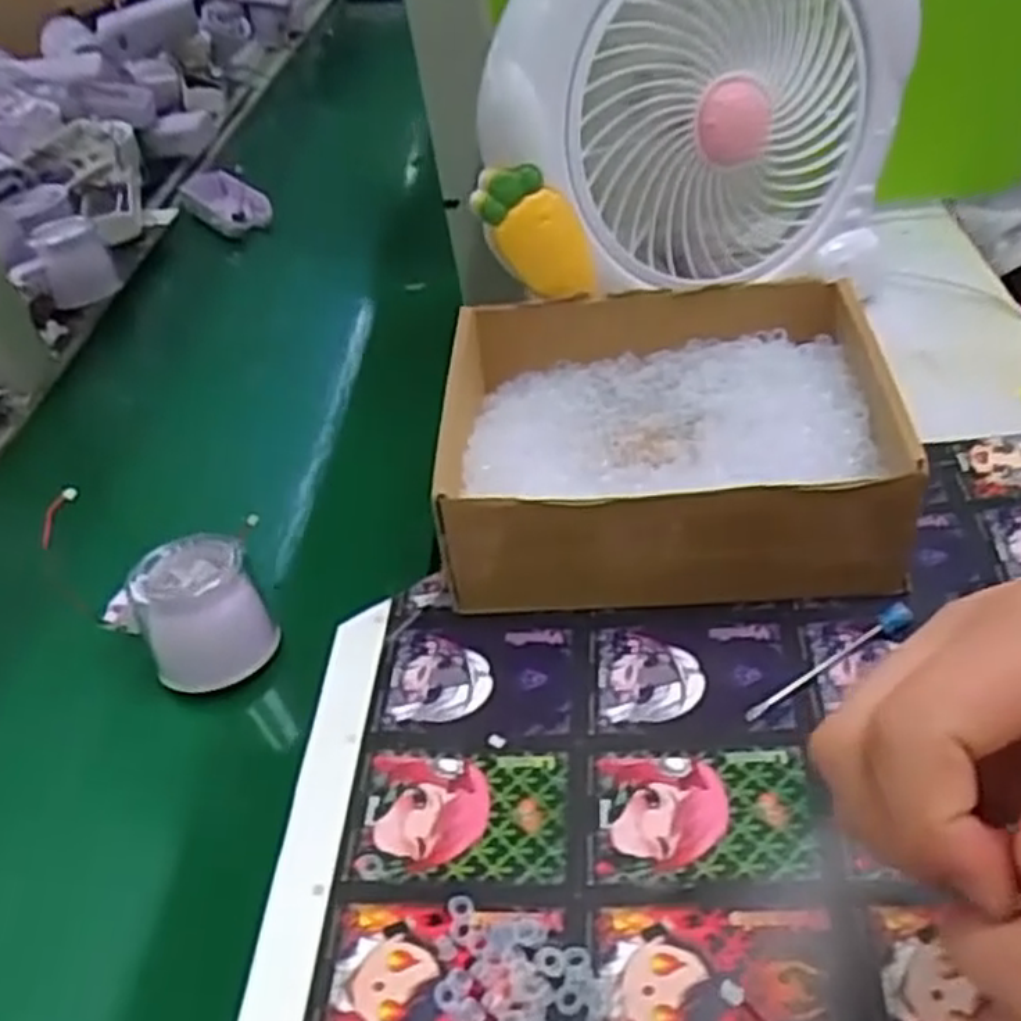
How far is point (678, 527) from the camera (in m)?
0.477
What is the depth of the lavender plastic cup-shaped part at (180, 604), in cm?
47.9
